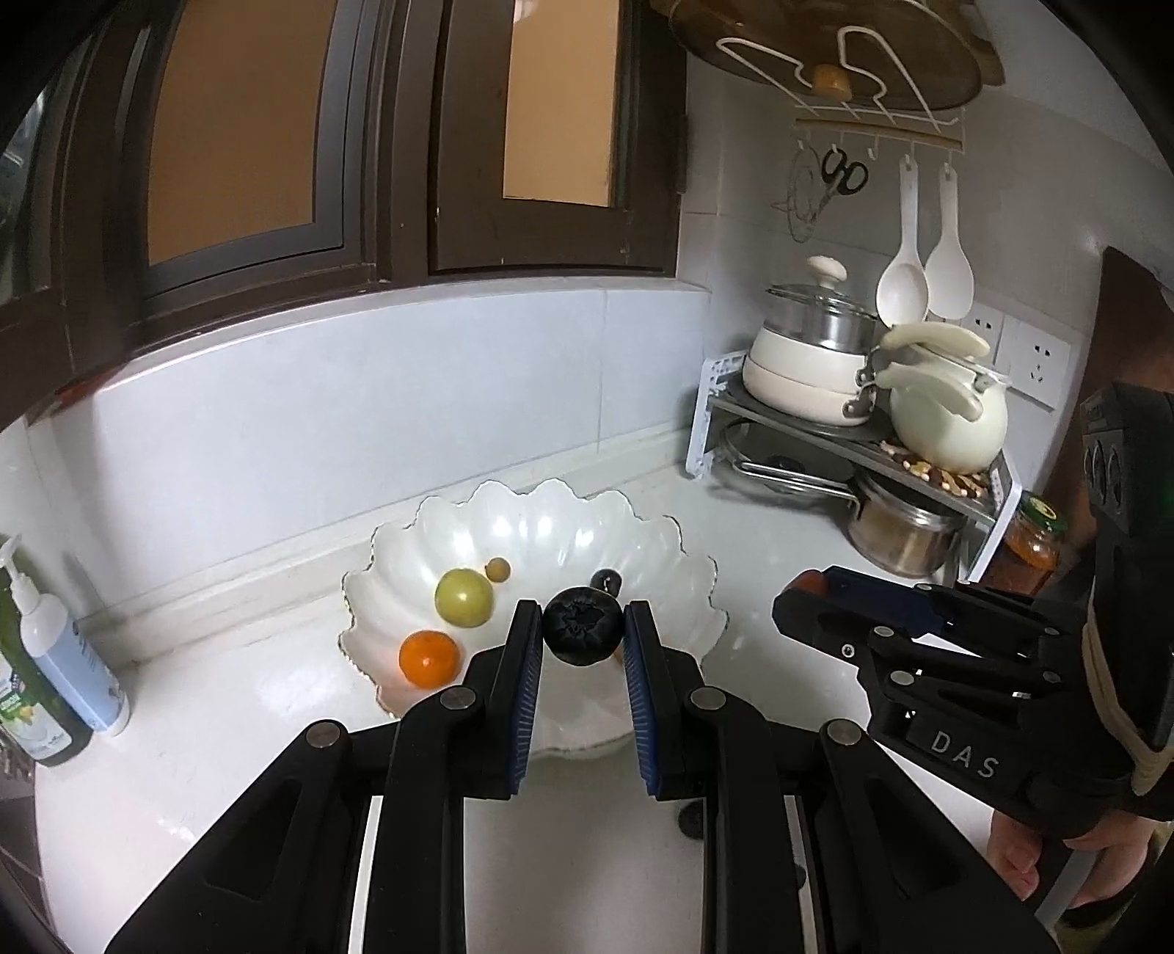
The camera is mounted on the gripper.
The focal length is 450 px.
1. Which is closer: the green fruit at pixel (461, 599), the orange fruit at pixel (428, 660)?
the orange fruit
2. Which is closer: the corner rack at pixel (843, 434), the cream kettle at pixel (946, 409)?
the cream kettle
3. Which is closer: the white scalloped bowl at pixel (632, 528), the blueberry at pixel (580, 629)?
the blueberry
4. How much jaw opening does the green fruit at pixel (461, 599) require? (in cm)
around 4.7 centimeters
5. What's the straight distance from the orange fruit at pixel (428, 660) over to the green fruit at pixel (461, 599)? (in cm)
around 6.1 centimeters
